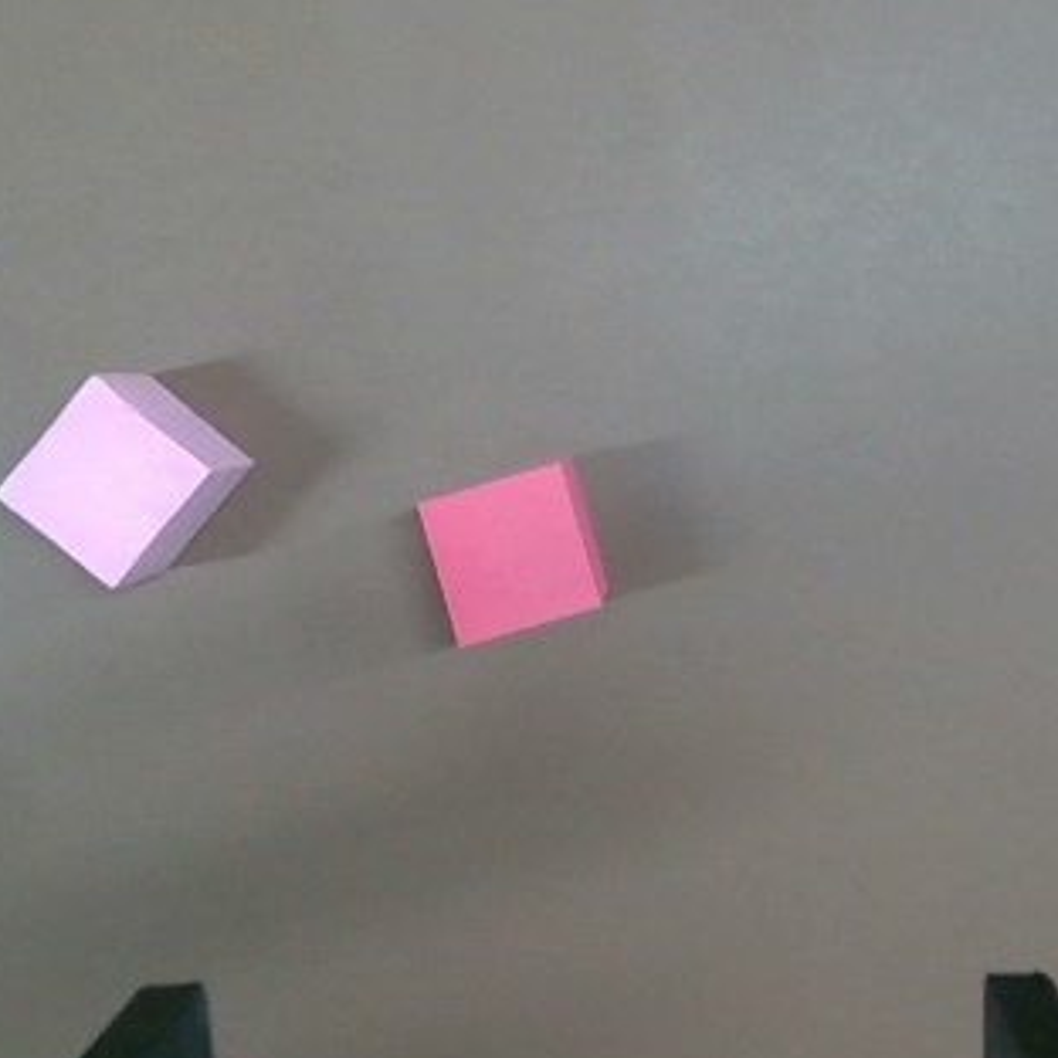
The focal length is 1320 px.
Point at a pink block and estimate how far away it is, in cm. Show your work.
Pixel: (127, 469)
Endpoints: (66, 550), (183, 405)
Apparent size = sqrt((183 - 66)^2 + (550 - 405)^2) = 186 px
True size ≈ 7.2 cm
Depth = focal length * true size / apparent size = 1320 * 7.2 / 186 = 51.1 cm
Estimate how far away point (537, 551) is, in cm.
51.6
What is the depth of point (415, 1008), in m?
0.598
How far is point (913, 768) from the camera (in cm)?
58.7
